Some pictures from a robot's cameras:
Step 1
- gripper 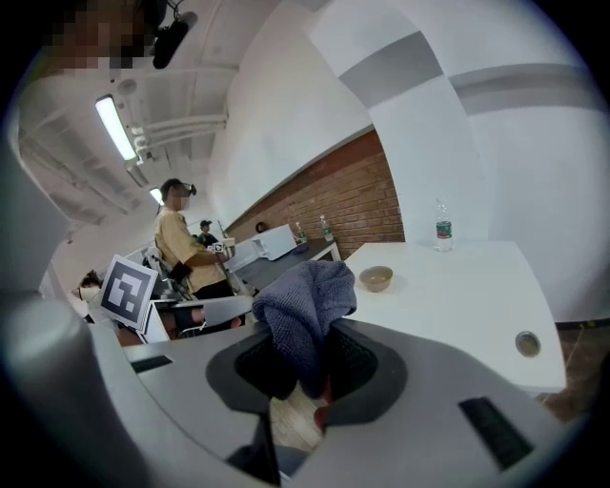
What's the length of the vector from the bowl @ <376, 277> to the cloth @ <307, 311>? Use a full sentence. The segment joining the bowl @ <376, 277> and the cloth @ <307, 311> has a length of 47.1 cm.
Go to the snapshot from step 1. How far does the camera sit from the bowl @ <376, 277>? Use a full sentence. The distance from the camera to the bowl @ <376, 277> is 48.0 cm.
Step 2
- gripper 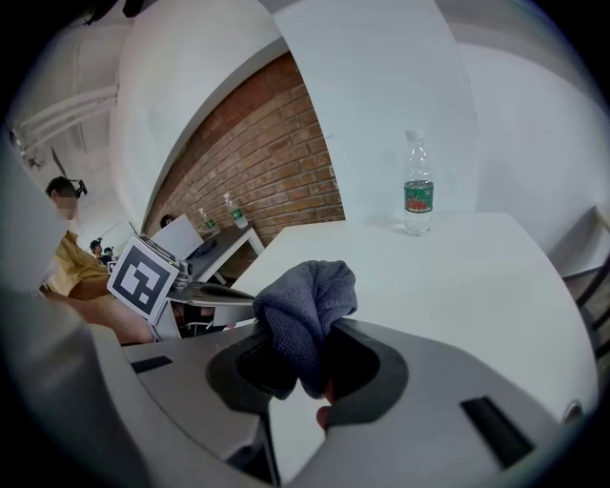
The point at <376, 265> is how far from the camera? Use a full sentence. The distance between the lens and the point at <376, 265> is 27.4 cm.
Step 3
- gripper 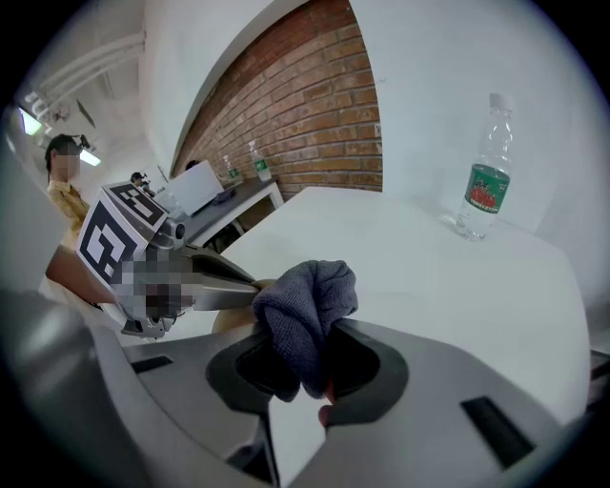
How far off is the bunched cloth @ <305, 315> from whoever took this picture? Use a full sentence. From the lens, the bunched cloth @ <305, 315> is about 8.3 cm away.
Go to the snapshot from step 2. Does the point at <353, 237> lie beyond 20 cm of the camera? Yes
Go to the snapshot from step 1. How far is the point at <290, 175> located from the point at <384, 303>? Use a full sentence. Measured in 3D, the distance from the point at <290, 175> to the point at <384, 303> is 121.7 cm.
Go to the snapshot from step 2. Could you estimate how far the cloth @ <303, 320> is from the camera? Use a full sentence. The cloth @ <303, 320> sits 8.2 cm from the camera.
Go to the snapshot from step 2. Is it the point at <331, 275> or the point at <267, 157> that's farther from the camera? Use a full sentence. Of the point at <331, 275> and the point at <267, 157>, the one with the larger depth is the point at <267, 157>.
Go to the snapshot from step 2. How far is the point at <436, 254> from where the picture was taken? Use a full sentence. Relative to the camera, the point at <436, 254> sits at a depth of 22.9 cm.
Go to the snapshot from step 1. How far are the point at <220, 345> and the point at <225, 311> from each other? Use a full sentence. The Euclidean distance from the point at <220, 345> to the point at <225, 311> measures 10.0 cm.
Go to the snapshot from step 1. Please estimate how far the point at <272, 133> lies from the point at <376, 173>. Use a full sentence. Measured in 3D, the distance from the point at <272, 133> to the point at <376, 173> is 100.4 cm.
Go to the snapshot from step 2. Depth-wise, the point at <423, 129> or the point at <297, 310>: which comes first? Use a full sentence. For the point at <423, 129> versus the point at <297, 310>, closer to the camera is the point at <297, 310>.
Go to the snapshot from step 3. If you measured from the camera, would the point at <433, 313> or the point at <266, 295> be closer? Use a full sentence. Between the point at <433, 313> and the point at <266, 295>, the one closer to the camera is the point at <266, 295>.
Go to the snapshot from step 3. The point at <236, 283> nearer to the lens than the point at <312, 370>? No
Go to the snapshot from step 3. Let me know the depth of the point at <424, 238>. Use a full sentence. The point at <424, 238> appears at a camera distance of 20.4 cm.
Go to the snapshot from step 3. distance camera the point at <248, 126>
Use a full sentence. The distance from the camera to the point at <248, 126> is 64.8 cm.
